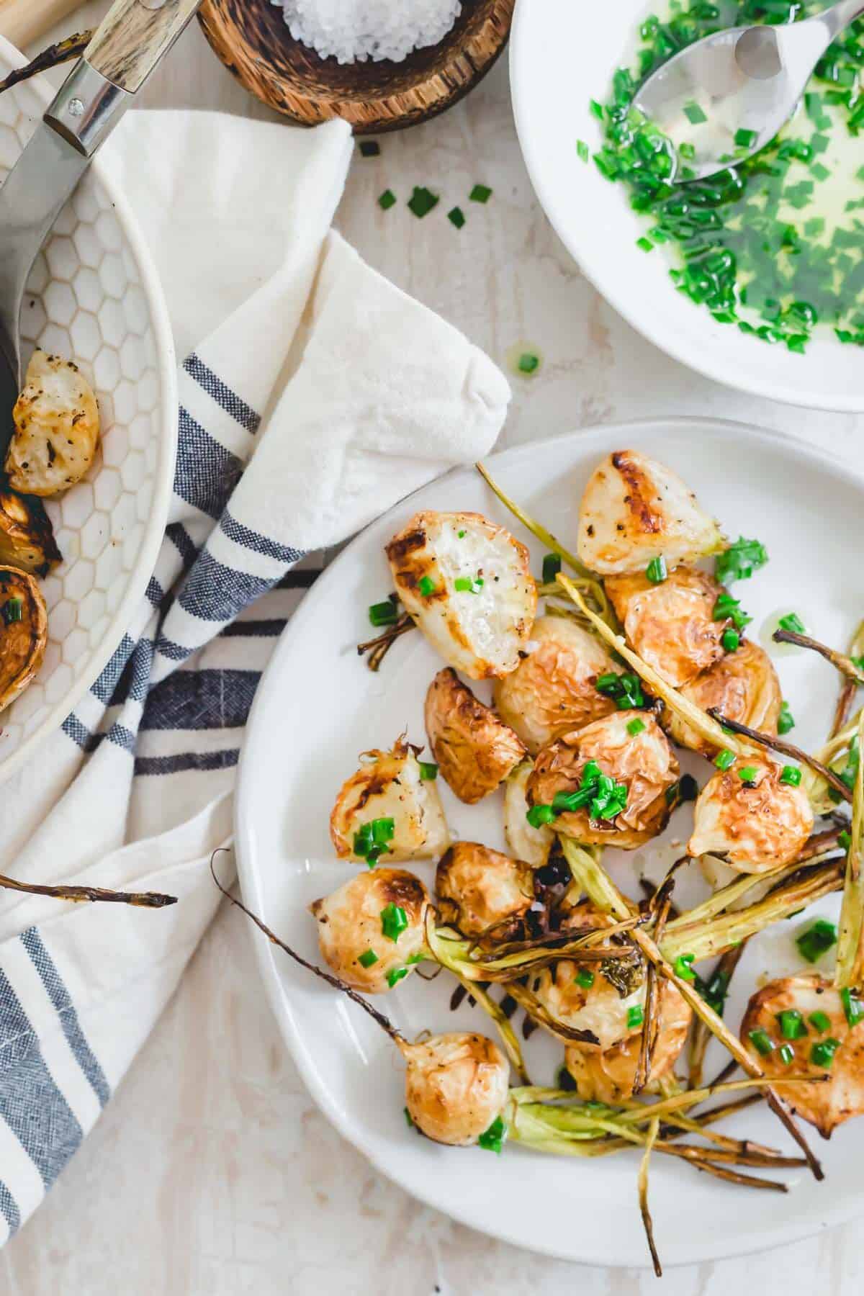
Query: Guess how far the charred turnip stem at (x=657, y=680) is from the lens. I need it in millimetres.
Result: 454 millimeters.
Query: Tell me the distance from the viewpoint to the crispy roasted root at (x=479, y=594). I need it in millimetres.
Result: 459 millimeters.
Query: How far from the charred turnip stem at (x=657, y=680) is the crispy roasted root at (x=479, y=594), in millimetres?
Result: 52 millimeters.
